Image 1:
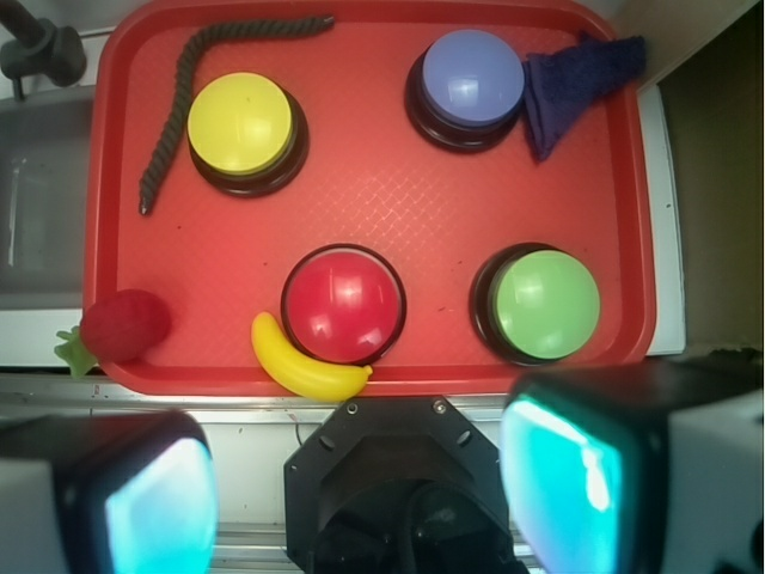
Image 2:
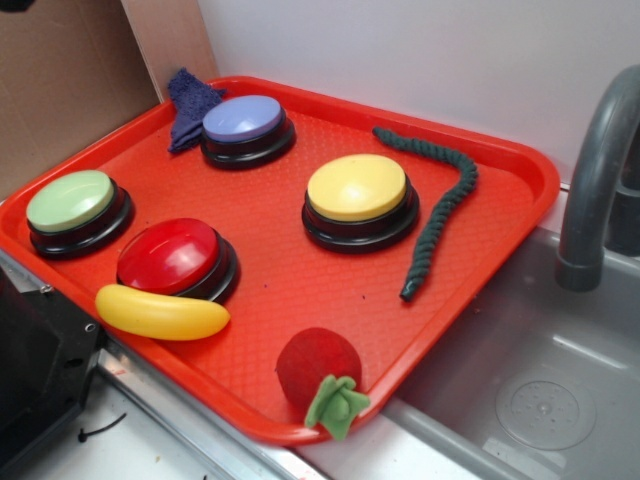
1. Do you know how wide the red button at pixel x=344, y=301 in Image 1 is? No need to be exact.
8 centimeters
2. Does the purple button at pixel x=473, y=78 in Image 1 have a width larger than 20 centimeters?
no
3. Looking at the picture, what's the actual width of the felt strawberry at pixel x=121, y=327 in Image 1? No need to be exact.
4 centimeters
